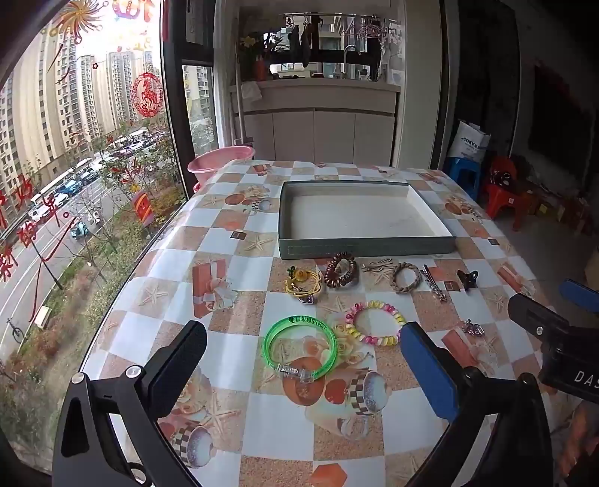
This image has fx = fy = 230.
depth of point (482, 159) (m): 1.287
3D distance between point (420, 315) and point (147, 343) (m): 0.339
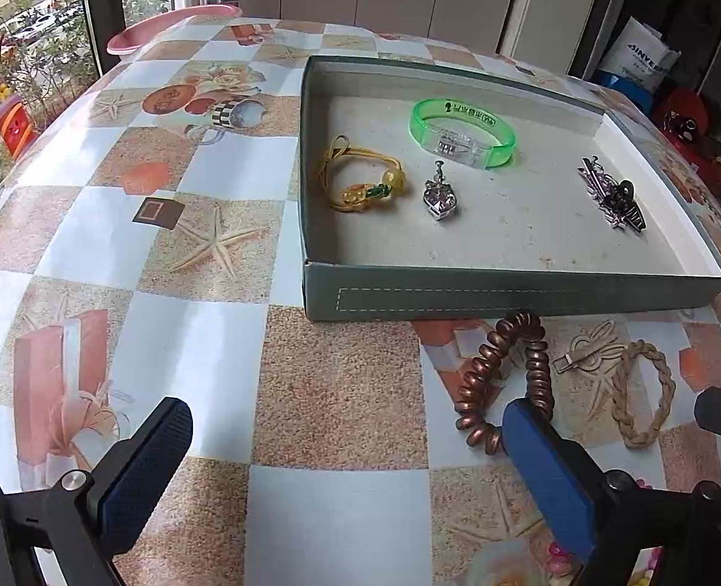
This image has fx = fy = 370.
depth of point (257, 195) (m): 0.193
3D distance between point (257, 195) and point (530, 558) (m): 0.213
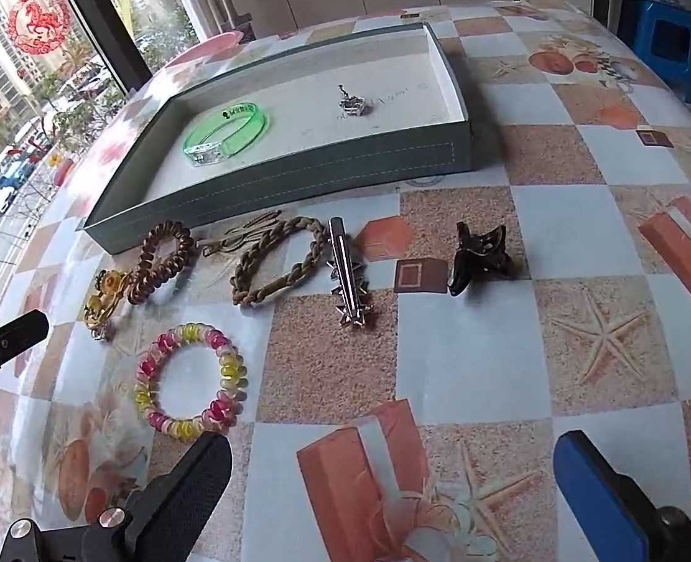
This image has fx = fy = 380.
depth of point (415, 362) (m): 0.159
3D distance between point (256, 260) and point (505, 371) (m): 0.150
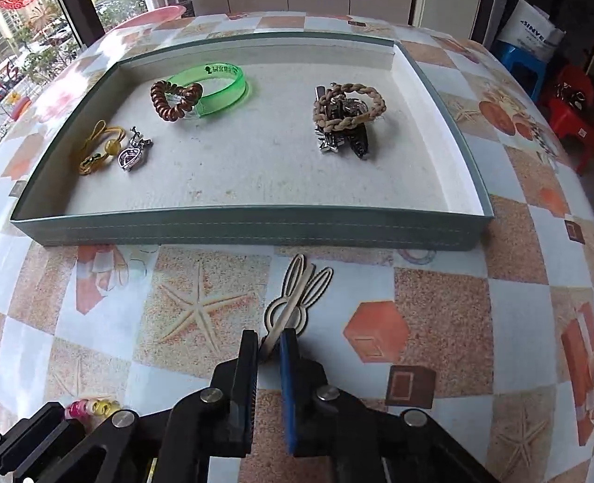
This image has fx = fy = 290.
depth of point (474, 207) (m): 0.135
3D distance between point (263, 311) and point (420, 234) (m): 0.086
